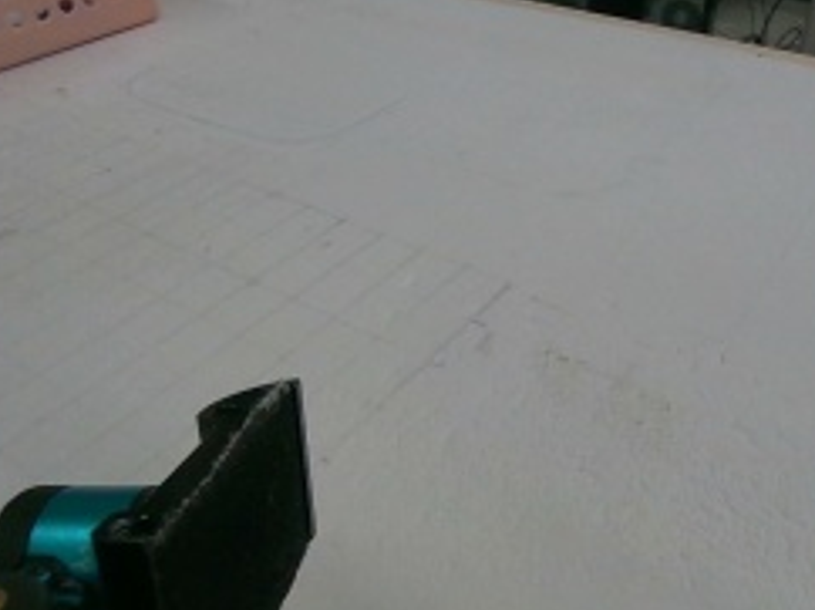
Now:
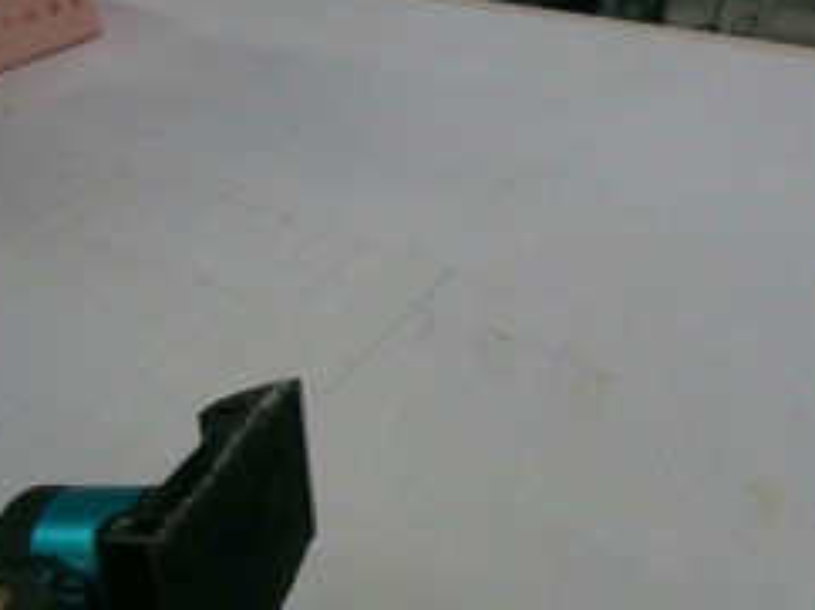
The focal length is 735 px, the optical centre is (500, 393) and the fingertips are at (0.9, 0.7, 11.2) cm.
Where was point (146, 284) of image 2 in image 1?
[197, 280]
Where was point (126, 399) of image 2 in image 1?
[174, 399]
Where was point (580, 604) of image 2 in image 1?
out of view
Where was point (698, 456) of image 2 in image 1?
[767, 499]
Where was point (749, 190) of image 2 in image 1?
out of view
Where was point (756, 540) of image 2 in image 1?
out of view
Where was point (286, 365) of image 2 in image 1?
[337, 374]
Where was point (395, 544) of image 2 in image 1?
[447, 571]
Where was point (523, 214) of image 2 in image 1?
[584, 228]
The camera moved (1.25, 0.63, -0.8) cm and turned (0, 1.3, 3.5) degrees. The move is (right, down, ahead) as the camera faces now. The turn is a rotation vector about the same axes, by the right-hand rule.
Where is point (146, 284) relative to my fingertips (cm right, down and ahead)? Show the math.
Match in image 1: (197, 280)
Lens distortion: small
Without the rotation = (197, 280) rotated by (0, -1.3, -3.5) degrees = (171, 298)
Parallax in x = 171 - 146 = 25 px
Pixels from centre = 171 - 500 = -329 px
Depth = (focal length × move right - pixels from centre × move ahead) / parallax = (735 × 1.25 - (-329) × (-0.8)) / 25 = (918.75 - 263.2) / 25 = 655.55 / 25 = 26.2 cm
Right of the camera = (x - centre x) × depth / focal length = (146 - 500) × 26.2 / 735 = -12.6 cm
Down from the camera = (y - centre y) × depth / focal length = (284 - 393) × 26.2 / 735 = -3.9 cm
Offset = (right, down, depth) - fingertips = (-12.6, -3.9, 26.2) - (0.9, 0.7, 11.2) = (-13.5, -4.6, 15.0) cm
Is that point where the fingertips would close? no
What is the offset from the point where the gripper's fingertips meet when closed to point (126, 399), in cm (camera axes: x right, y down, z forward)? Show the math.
Match in image 1: (174, 399)
Lens distortion: small
Without the rotation = (174, 399) rotated by (0, -1.3, -3.5) degrees = (155, 420)
Parallax in x = 155 - 126 = 29 px
Pixels from centre = 155 - 500 = -345 px
Depth = (focal length × move right - pixels from centre × move ahead) / parallax = (735 × 1.25 - (-345) × (-0.8)) / 29 = (918.75 - 276) / 29 = 642.75 / 29 = 22.2 cm
Right of the camera = (x - centre x) × depth / focal length = (126 - 500) × 22.2 / 735 = -11.3 cm
Down from the camera = (y - centre y) × depth / focal length = (399 - 393) × 22.2 / 735 = 0.2 cm
Offset = (right, down, depth) - fingertips = (-11.3, 0.2, 22.2) - (0.9, 0.7, 11.2) = (-12.2, -0.5, 11.0) cm
Is that point where the fingertips would close? no
